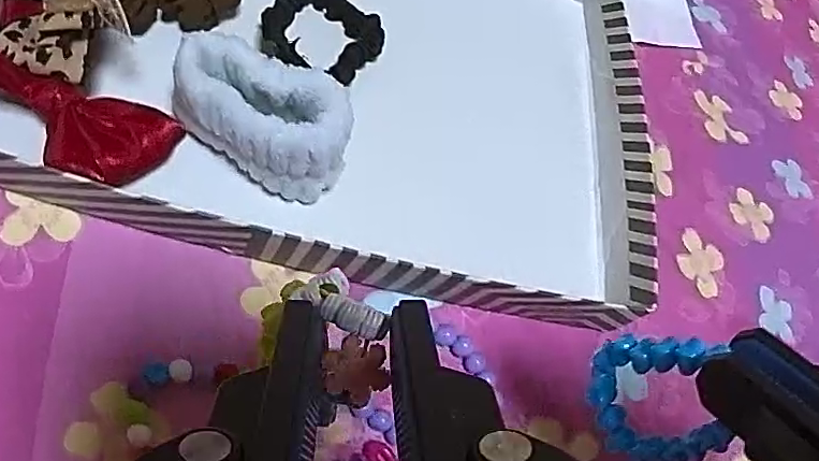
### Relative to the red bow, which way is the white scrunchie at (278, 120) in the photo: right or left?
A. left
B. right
B

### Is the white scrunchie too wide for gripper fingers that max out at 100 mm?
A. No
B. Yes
A

